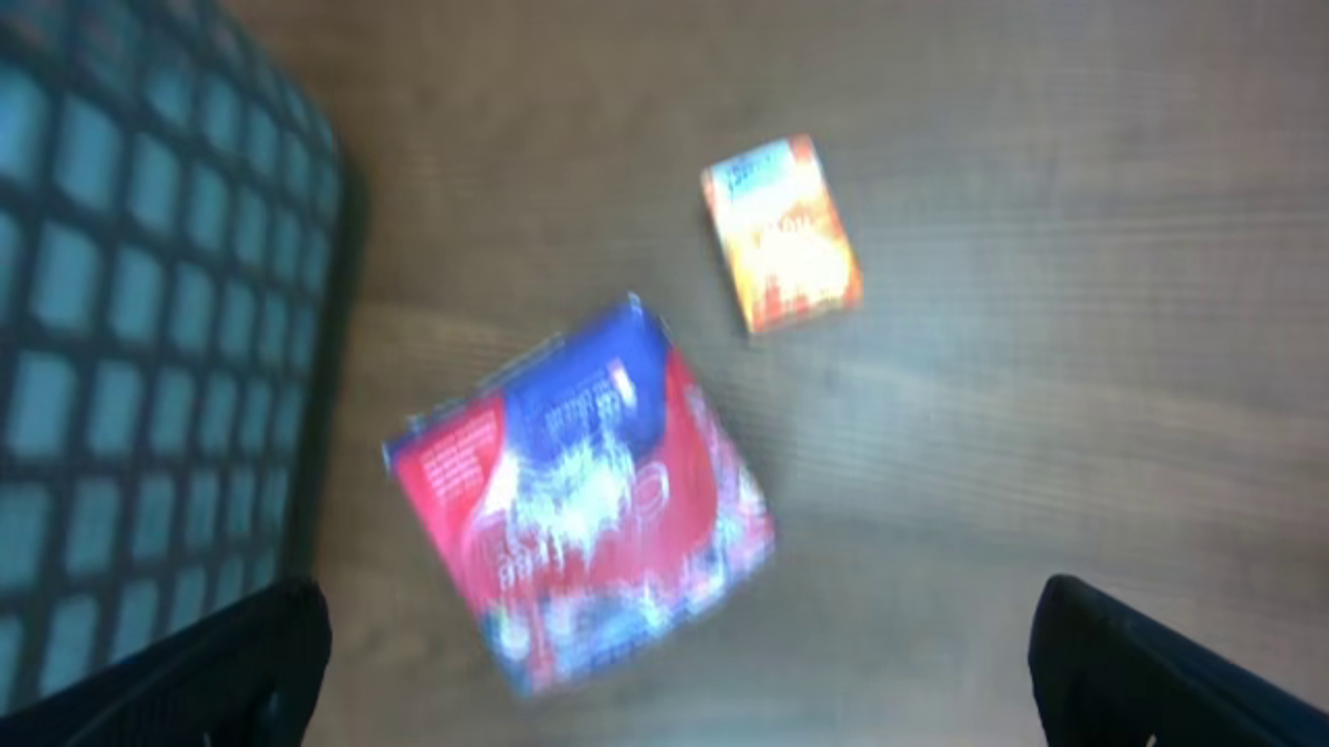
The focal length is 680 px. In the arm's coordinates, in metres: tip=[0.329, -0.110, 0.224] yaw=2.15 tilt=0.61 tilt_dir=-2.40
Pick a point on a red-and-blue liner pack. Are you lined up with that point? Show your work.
Red-and-blue liner pack: pixel (584, 490)
Going straight down, the gripper lands at: (713, 523)
Error right in the picture ~ -0.051 m
Error up in the picture ~ 0.013 m
Picture right, in the arm's axes = (cos(yaw), sin(yaw)) = (cos(2.15), sin(2.15)) = (-0.547, 0.837)
Picture up, in the arm's axes = (-sin(yaw), cos(yaw)) = (-0.837, -0.547)
Move = error right * picture right + error up * picture up = -0.051 * (-0.547, 0.837) + 0.013 * (-0.837, -0.547) = (0.017, -0.050) m
Target = tip + move = (0.329, -0.110) + (0.017, -0.050) = (0.346, -0.160) m
Distance to move = sqrt(0.017**2 + (-0.050)**2) = 0.053 m
Lined up (within 0.02 m)? 0.053 >= 0.02, so no
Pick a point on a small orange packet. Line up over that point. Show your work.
Small orange packet: pixel (785, 247)
Going straight down, the gripper lands at: (713, 523)
Error right in the picture ~ 0.031 m
Error up in the picture ~ 0.119 m
Picture right, in the arm's axes = (cos(yaw), sin(yaw)) = (cos(2.15), sin(2.15)) = (-0.547, 0.837)
Picture up, in the arm's axes = (-sin(yaw), cos(yaw)) = (-0.837, -0.547)
Move = error right * picture right + error up * picture up = 0.031 * (-0.547, 0.837) + 0.119 * (-0.837, -0.547) = (-0.117, -0.039) m
Target = tip + move = (0.329, -0.110) + (-0.117, -0.039) = (0.212, -0.149) m
Distance to move = sqrt((-0.117)**2 + (-0.039)**2) = 0.123 m
Lined up before moving (within 0.02 m)? 0.123 >= 0.02, so no
